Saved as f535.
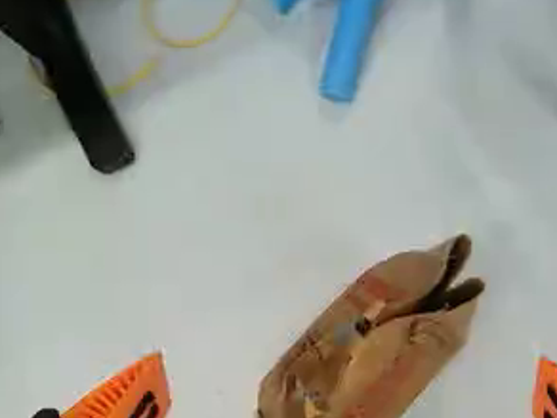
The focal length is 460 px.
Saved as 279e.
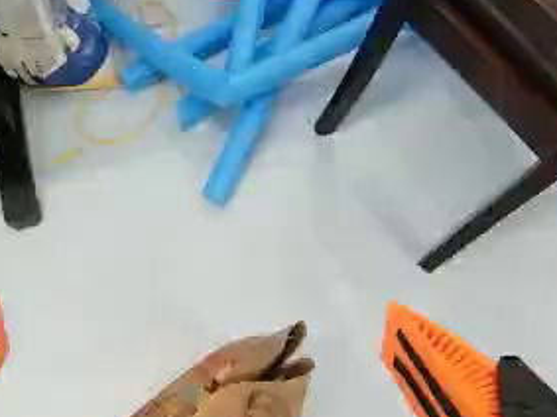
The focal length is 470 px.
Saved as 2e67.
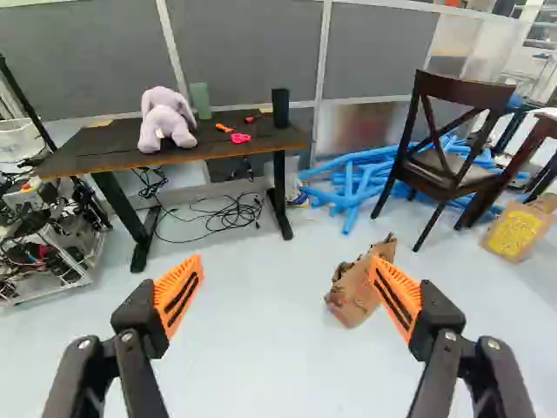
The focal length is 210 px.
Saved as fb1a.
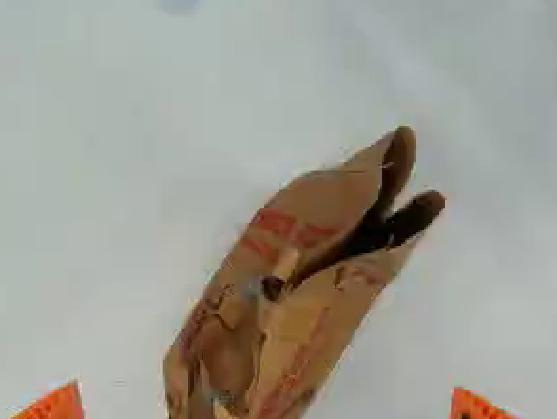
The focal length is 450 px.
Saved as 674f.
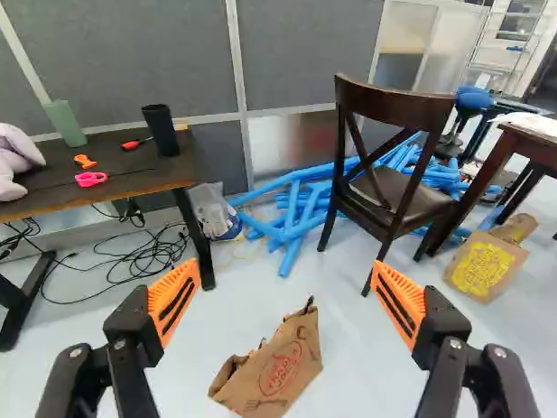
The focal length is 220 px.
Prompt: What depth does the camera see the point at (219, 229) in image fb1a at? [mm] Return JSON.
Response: {"estimate_mm": 619}

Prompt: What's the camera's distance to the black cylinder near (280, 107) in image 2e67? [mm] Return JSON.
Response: {"estimate_mm": 1022}

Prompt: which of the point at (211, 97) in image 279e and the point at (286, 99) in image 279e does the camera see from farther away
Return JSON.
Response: {"estimate": "point at (286, 99) in image 279e"}

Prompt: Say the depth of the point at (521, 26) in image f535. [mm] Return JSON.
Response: {"estimate_mm": 788}

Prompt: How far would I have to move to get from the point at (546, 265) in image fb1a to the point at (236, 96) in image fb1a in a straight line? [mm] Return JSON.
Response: {"estimate_mm": 481}

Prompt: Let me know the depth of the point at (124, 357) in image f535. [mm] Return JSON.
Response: {"estimate_mm": 777}

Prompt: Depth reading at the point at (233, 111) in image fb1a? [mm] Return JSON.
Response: {"estimate_mm": 632}

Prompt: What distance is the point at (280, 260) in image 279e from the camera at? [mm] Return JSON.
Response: {"estimate_mm": 946}

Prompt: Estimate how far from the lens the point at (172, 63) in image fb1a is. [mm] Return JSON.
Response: {"estimate_mm": 632}

